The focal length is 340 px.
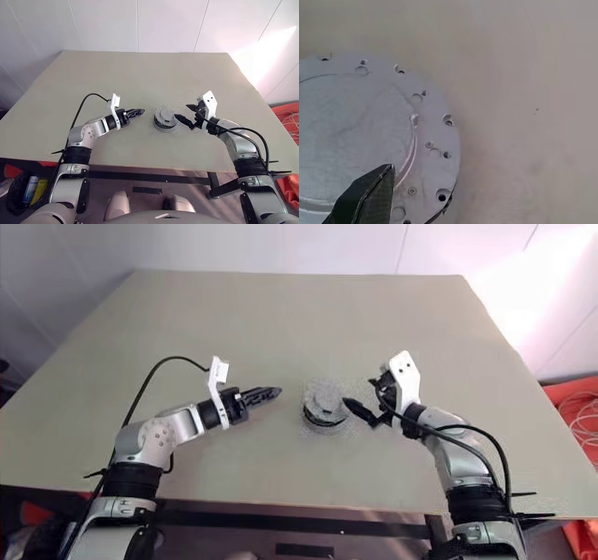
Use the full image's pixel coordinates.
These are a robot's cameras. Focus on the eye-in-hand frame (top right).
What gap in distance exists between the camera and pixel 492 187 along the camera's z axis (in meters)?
0.171

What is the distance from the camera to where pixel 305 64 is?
0.146 m

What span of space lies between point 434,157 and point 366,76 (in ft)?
0.149

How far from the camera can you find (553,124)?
0.191 metres

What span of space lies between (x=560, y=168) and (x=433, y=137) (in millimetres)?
80

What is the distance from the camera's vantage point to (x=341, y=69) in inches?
5.73

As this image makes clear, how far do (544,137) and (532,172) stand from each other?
2.3 cm

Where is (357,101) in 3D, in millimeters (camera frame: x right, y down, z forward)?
(-36, -4, 135)

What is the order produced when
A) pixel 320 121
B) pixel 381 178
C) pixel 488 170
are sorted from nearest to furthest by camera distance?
pixel 381 178, pixel 320 121, pixel 488 170

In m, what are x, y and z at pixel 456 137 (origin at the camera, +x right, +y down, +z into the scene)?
(0.004, 0.011, 0.139)

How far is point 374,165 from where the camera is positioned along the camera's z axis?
120mm

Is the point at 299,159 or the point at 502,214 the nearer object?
the point at 299,159

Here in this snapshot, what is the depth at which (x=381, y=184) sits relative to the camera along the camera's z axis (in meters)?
0.091

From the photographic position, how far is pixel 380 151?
12.2 centimetres

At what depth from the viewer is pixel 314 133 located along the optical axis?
0.125 metres

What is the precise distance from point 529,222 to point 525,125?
2.16 inches
